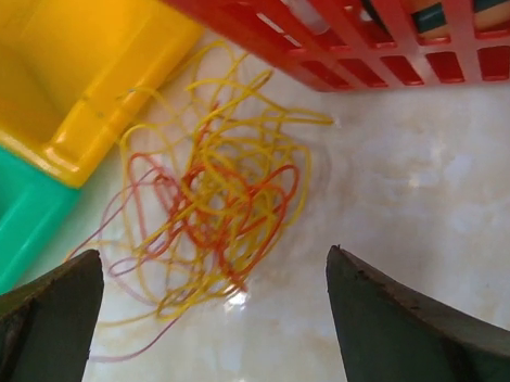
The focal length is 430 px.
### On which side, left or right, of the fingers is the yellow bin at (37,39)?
Left

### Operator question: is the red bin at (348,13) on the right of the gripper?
Yes

